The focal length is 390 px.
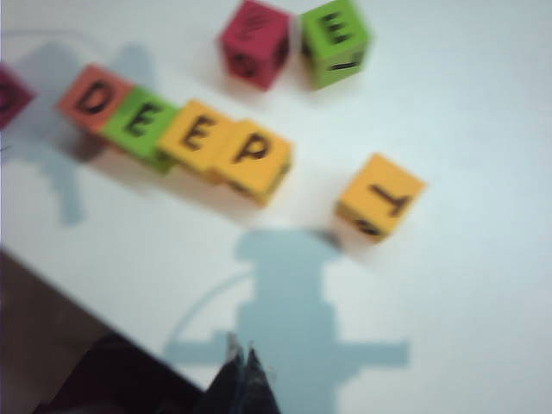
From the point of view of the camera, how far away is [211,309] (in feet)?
1.120

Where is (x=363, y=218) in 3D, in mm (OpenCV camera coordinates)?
(65, 10, 310)

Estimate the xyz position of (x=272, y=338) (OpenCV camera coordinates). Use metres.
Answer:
(-0.007, 0.113, 0.333)

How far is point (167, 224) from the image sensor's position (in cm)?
36.3

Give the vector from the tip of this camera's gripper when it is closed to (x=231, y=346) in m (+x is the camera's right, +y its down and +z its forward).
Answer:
(-0.033, 0.082, 0.236)

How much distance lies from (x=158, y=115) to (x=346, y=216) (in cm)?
18.3

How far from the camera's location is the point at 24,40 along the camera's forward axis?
425 mm

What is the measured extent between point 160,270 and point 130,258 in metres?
0.031

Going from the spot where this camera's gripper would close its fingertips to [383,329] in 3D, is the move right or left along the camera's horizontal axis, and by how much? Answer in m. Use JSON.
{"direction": "right", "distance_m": 0.095}

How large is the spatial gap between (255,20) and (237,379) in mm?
335

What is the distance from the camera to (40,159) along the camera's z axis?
38.6 cm

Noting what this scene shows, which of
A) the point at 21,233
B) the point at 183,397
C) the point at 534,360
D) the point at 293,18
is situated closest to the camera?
the point at 534,360

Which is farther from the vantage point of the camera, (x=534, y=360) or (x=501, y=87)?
(x=501, y=87)

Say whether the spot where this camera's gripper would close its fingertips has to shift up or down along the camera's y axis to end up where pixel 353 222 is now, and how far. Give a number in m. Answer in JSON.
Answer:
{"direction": "up", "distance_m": 0.023}

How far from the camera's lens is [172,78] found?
0.402 m

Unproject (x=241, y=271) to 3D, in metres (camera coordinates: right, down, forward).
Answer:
(-0.036, 0.058, 0.349)

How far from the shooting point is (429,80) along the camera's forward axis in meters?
0.385

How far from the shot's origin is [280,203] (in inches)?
14.28

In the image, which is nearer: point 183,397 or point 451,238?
point 451,238

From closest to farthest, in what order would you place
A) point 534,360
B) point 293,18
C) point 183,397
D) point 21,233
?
point 534,360, point 21,233, point 293,18, point 183,397

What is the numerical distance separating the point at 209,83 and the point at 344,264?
0.736ft

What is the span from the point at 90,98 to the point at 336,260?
25.8 centimetres

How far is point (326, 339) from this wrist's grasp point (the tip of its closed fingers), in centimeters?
25.2

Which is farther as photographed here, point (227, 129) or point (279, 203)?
point (279, 203)

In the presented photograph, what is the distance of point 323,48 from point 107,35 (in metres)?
0.238

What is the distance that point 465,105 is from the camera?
377 mm

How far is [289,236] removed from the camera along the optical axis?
0.355 meters
